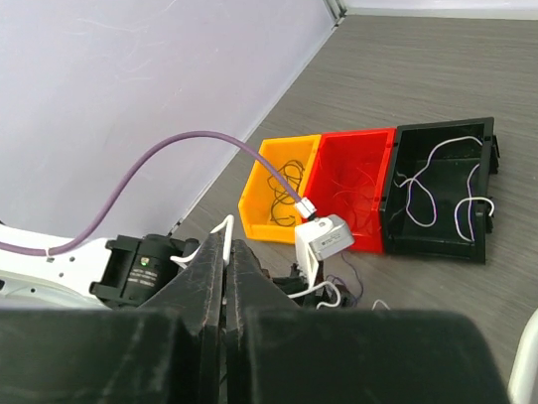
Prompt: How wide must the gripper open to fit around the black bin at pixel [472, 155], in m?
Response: 0.116 m

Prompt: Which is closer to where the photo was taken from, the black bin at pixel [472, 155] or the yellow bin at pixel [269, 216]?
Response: the black bin

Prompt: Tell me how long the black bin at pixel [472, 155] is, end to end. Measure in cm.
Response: 17.9 cm

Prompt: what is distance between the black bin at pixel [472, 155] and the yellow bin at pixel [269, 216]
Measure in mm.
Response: 334 mm

